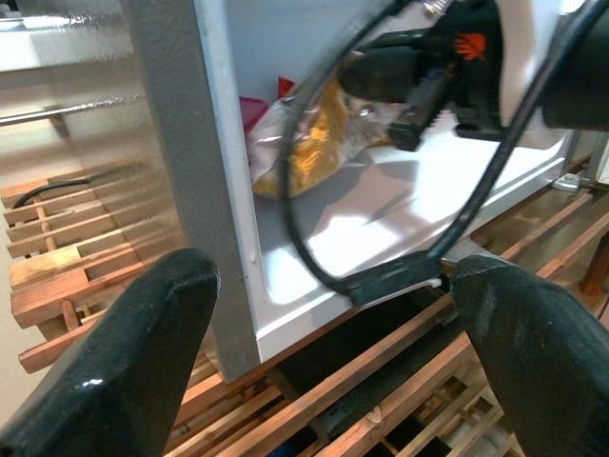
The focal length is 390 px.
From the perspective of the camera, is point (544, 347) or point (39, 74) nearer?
point (544, 347)

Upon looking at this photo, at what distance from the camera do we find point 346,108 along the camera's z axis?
26.1 centimetres

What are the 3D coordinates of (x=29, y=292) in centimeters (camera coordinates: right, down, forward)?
(-21.1, 4.6, 29.0)

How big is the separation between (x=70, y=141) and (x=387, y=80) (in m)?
0.440

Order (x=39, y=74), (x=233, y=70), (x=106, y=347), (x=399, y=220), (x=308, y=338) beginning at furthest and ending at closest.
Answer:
(x=39, y=74)
(x=399, y=220)
(x=308, y=338)
(x=233, y=70)
(x=106, y=347)

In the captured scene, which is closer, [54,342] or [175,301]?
[175,301]

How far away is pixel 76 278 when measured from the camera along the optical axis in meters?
0.303

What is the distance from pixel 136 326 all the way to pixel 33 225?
42.3cm

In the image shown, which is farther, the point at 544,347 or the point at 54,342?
the point at 54,342

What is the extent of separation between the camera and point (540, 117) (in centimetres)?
14.4

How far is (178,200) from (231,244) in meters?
0.033

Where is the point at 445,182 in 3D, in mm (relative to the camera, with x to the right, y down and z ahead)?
(120, -43, 336)

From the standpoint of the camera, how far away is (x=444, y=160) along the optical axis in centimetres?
37.0

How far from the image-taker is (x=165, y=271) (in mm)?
79

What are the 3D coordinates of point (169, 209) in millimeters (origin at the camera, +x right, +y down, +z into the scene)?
(-59, -9, 166)

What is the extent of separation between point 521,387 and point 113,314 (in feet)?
0.247

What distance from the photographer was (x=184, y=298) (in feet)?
0.252

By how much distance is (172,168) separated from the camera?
0.145 m

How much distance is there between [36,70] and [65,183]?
129mm

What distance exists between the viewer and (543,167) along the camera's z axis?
1.235 ft

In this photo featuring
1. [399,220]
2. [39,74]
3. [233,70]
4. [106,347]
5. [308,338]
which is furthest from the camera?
[39,74]

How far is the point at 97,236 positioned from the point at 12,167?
0.208 m

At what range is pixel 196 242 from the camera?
165mm
